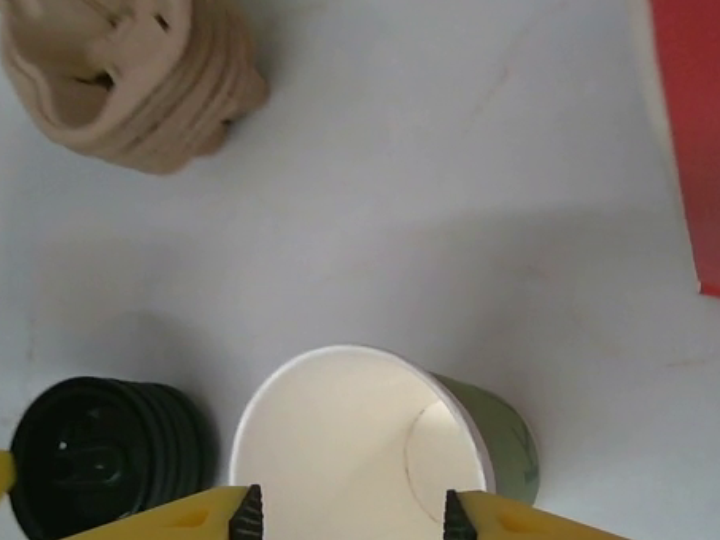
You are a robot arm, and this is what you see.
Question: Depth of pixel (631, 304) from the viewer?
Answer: 25.1 cm

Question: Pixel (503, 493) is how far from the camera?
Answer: 18.7 cm

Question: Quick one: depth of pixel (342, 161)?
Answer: 33.7 cm

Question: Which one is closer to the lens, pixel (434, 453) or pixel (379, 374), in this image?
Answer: pixel (379, 374)

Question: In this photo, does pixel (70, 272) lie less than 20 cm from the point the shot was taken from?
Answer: no

